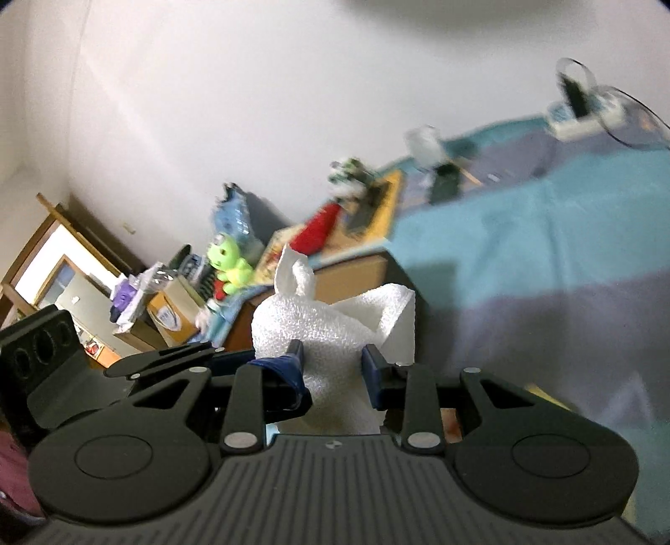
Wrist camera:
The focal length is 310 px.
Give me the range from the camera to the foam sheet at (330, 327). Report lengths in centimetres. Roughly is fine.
about 16 cm
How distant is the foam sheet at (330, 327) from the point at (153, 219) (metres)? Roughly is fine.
about 1.49 m
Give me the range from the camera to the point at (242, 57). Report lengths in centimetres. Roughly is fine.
about 59 cm
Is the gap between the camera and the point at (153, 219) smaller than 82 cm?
no
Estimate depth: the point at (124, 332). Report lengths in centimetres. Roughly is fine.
about 108 cm
